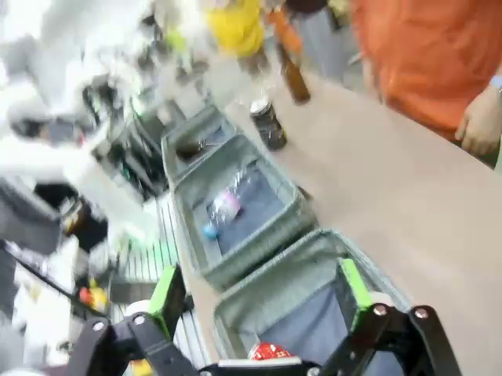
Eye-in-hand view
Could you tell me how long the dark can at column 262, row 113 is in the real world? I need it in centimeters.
13.6cm
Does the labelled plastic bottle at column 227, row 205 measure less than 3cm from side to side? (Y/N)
N
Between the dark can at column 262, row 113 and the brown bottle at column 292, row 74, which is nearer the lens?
The dark can
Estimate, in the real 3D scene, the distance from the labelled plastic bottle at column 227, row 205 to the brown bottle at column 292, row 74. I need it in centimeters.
42.2cm
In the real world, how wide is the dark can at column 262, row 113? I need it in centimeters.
5.2cm
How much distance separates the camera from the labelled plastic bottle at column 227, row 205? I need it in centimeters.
59.2cm
